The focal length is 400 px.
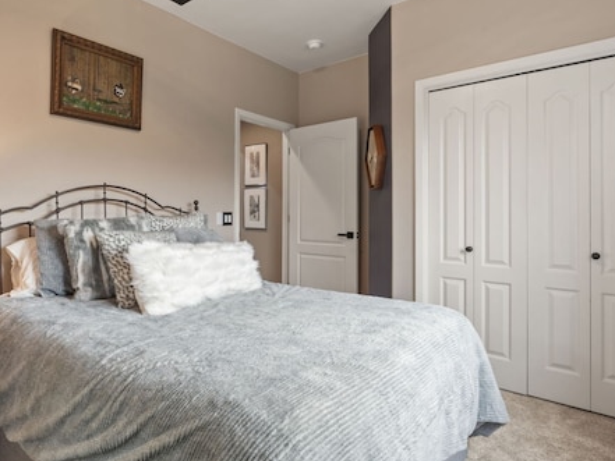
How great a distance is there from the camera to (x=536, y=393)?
2.82 m

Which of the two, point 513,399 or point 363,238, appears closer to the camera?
point 513,399

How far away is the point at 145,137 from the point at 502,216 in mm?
2574

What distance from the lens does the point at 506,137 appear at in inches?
112

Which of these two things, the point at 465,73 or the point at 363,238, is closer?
the point at 465,73

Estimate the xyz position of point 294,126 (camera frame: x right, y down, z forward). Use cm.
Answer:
(-16, -116, 445)

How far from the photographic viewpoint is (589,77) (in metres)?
2.59

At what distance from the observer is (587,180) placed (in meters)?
2.62

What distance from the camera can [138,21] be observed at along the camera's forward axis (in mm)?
2815

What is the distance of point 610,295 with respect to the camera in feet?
8.49

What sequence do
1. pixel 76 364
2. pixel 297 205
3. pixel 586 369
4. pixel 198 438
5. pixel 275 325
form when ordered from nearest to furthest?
1. pixel 198 438
2. pixel 76 364
3. pixel 275 325
4. pixel 586 369
5. pixel 297 205

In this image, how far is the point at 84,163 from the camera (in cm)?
252

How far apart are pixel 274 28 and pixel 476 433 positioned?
3183mm

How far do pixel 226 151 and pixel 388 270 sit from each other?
1.74 meters

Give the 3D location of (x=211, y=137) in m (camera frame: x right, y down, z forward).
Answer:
(-0.85, -0.82, 3.44)

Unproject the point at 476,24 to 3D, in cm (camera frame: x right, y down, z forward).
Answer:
(111, -139, 286)

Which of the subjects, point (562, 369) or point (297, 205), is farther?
point (297, 205)

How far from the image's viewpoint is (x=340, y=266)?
404 centimetres

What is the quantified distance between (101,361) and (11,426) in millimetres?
572

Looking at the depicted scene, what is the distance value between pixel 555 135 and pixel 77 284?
2906 mm

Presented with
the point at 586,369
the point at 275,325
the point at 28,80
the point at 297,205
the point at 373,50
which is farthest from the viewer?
the point at 297,205

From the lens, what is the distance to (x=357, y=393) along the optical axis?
107 centimetres

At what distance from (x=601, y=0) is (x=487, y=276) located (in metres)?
1.74
